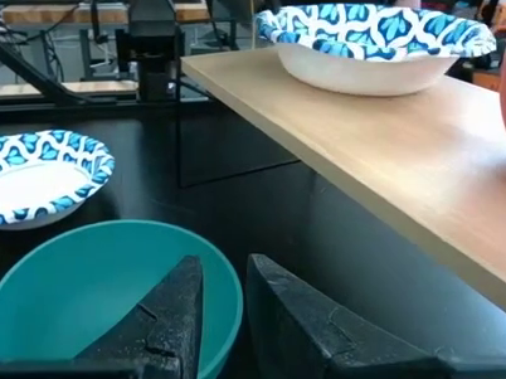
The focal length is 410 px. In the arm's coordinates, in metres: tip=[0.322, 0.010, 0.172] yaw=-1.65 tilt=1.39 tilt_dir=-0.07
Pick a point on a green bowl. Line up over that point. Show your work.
Green bowl: at (97, 291)
Where the gripper would land: below the picture
Gap right in the picture ≈ -0.086 m
Gap up in the picture ≈ 0.146 m
Picture right, in the arm's axes = (cos(yaw), sin(yaw)) = (cos(-1.65), sin(-1.65)) = (-0.079, -0.997)
Picture up, in the arm's axes = (-sin(yaw), cos(yaw)) = (0.997, -0.079)
Move = gap right × picture right + gap up × picture up = -0.086 × (-0.079, -0.997) + 0.146 × (0.997, -0.079) = (0.152, 0.074) m
Goal = tip + move = (0.322, 0.010) + (0.152, 0.074) = (0.474, 0.084) m
Distance to move = √(0.152² + 0.074²) = 0.169 m
Lined up to begin with (within 0.02 m)? 0.169 ≥ 0.02, so no
